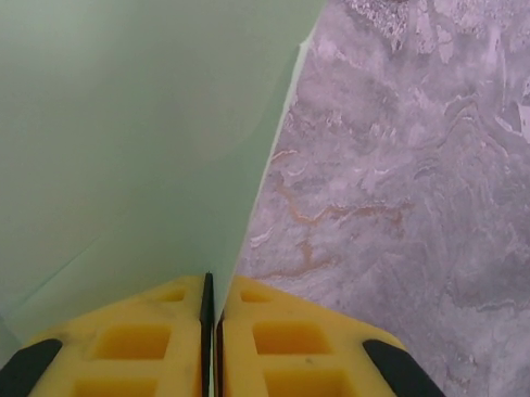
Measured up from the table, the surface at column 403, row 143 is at 0.0cm.
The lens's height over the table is 8.0cm.
